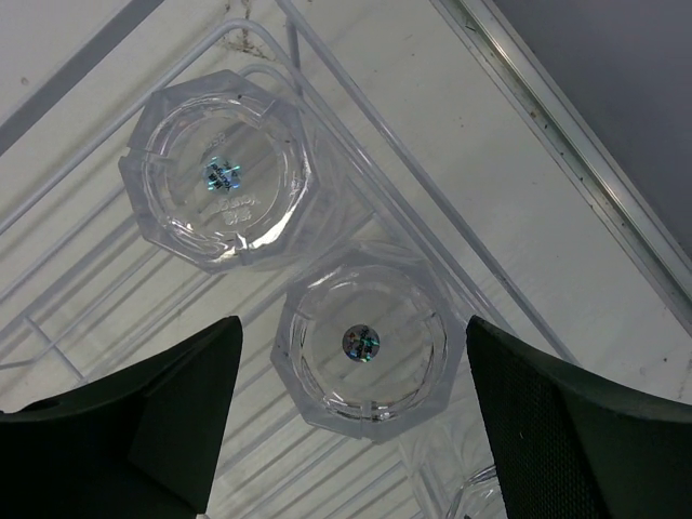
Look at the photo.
<question>So how far is point x=197, y=376 from point x=589, y=470?
A) 1.9 centimetres
B) 8.9 centimetres
C) 4.1 centimetres</question>
<answer>B</answer>
<question>Which one is closer to the lens, point x=197, y=376 or point x=437, y=501, in this image?
A) point x=437, y=501
B) point x=197, y=376</question>
<answer>B</answer>
<question>Which is further into the scene, point x=589, y=470 or point x=293, y=484?
A) point x=293, y=484
B) point x=589, y=470</question>
<answer>A</answer>
